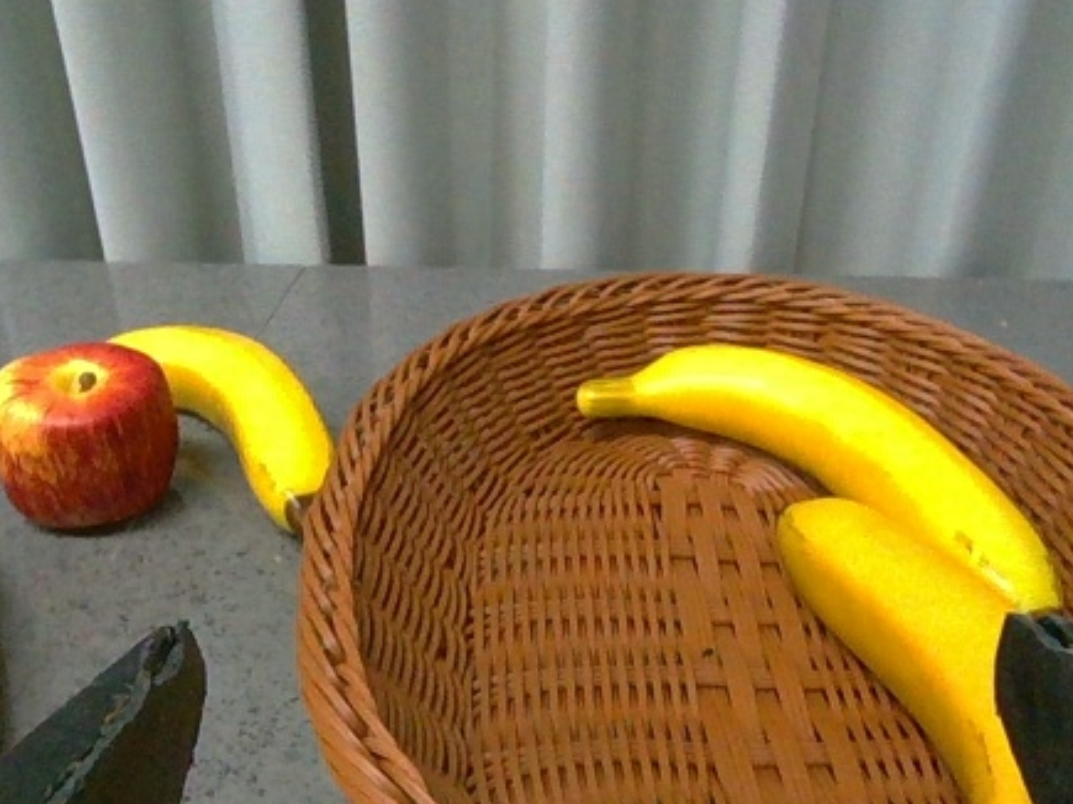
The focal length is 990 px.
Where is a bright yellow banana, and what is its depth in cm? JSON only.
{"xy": [775, 400], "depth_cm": 38.6}
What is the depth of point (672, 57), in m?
0.60
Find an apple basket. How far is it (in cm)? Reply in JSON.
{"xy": [649, 792], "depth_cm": 26.5}
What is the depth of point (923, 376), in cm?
38.8
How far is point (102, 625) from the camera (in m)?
0.34
